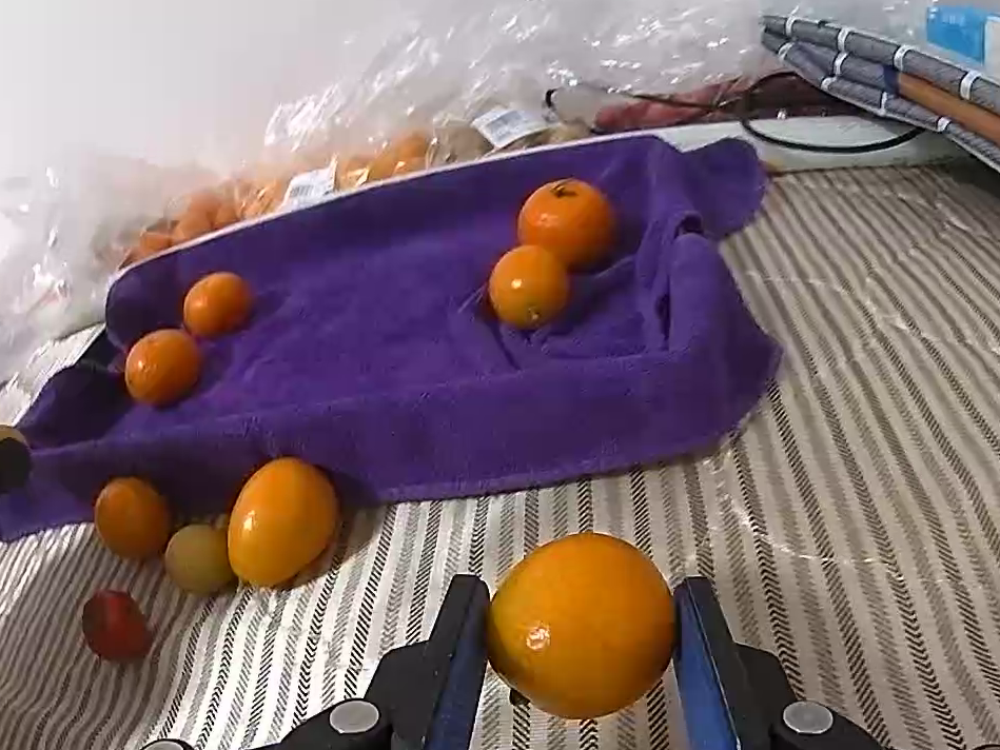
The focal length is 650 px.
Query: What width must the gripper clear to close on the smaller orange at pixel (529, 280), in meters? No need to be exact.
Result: 0.03m
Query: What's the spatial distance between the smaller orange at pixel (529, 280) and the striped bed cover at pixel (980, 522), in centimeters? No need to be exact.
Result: 17cm
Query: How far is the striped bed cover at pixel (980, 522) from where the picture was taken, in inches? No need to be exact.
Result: 6in
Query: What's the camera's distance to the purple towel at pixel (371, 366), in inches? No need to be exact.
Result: 10in
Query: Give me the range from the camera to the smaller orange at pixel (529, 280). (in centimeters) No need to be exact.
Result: 24cm
